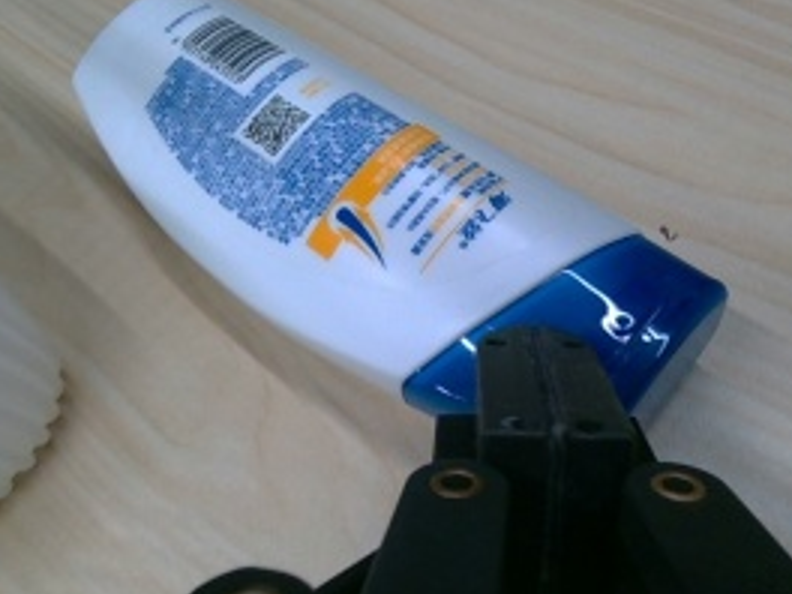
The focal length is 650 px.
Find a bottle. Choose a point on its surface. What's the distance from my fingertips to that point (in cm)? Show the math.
Where the fingertips would meet: at (515, 367), depth ≈ 11.2 cm
Bottle: at (382, 232), depth ≈ 12.8 cm
Ahead = object depth - fingertip depth = 12.8 - 11.2 = 1.6 cm
Right of the fingertips ≈ -2.5 cm
Down from the fingertips ≈ -2.6 cm
Straight-line distance = sqrt(ahead^2 + right^2 + down^2) = sqrt(1.6^2 + (-2.5)^2 + (-2.6)^2) = 3.9 cm
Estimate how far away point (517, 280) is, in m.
0.11
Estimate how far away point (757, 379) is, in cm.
13.7
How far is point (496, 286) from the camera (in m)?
0.12
